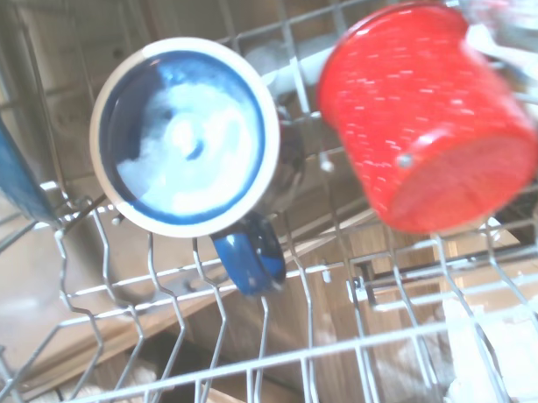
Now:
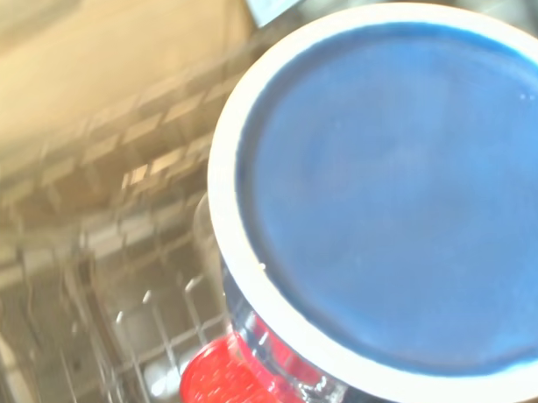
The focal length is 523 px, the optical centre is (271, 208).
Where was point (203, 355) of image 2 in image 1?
[374, 27]
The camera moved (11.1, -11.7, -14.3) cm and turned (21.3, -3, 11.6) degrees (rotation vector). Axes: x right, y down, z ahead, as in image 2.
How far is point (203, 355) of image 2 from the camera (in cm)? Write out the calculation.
In image 1: (374, 27)
Lens distortion: small
Without the rotation = (374, 27) rotated by (-21.3, 3, -11.6) degrees = (378, 208)
Parallax in x = 378 - 203 = 175 px
Pixels from centre = 378 - 271 = 107 px
Depth = (focal length * move right - pixels from centre * move ahead) / parallax = (523 * 11.1 - 107 * (-14.3)) / 175 = (5805.3 - (-1530.1)) / 175 = 7335.4 / 175 = 41.9 cm
